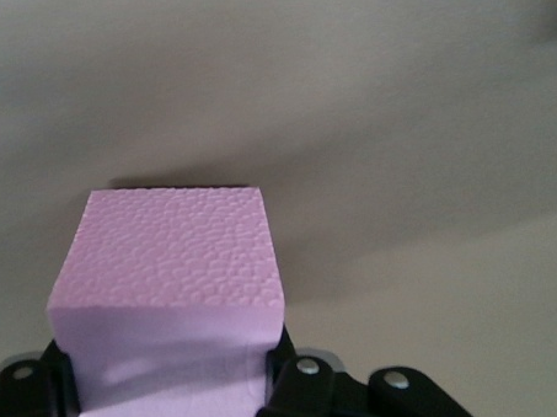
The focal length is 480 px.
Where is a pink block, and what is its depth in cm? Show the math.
Pixel: (165, 310)
Endpoints: (48, 314), (283, 314)
Span in the image = 283 − 48 = 235 px
Real span ≈ 5.8 cm
Distance = focal length × real span ÷ span in the image = 480 × 5.8 ÷ 235 = 11.8 cm
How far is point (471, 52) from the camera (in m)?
0.16
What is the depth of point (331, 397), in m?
0.10
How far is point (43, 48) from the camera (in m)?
0.16
